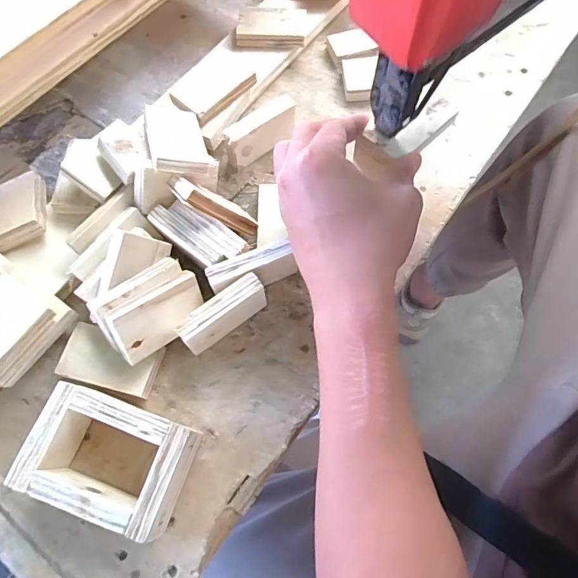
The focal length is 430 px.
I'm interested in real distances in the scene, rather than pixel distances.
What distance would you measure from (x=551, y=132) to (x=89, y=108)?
22.03 inches

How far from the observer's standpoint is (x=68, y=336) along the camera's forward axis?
1.157 ft

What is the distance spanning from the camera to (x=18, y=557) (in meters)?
0.30

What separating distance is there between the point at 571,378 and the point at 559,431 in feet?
0.20

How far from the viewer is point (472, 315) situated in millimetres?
1064

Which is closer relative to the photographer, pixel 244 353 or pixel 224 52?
pixel 244 353

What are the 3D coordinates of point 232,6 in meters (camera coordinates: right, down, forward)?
(-0.066, -0.329, 0.504)

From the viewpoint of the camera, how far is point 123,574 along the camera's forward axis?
11.41 inches

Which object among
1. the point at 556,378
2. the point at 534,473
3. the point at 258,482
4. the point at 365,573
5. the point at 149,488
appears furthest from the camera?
the point at 556,378

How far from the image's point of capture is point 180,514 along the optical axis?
0.998ft

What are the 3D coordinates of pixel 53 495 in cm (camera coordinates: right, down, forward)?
(-14.8, 13.0, 27.3)

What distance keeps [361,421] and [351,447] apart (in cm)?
1.5

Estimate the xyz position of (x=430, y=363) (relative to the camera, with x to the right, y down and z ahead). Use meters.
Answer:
(0.331, 0.174, 1.013)

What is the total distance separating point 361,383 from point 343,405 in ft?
0.06

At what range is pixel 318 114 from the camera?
44.3 cm

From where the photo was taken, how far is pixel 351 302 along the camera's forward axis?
26.1 cm

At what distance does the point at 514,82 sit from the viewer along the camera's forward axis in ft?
1.50

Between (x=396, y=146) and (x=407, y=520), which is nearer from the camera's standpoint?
(x=407, y=520)

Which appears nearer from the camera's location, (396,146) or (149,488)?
(149,488)

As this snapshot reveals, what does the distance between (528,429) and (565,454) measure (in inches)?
1.52

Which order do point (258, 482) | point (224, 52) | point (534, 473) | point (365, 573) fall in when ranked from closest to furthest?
1. point (365, 573)
2. point (258, 482)
3. point (534, 473)
4. point (224, 52)

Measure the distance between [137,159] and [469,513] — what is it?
15.74 inches

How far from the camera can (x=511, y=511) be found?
1.113 ft
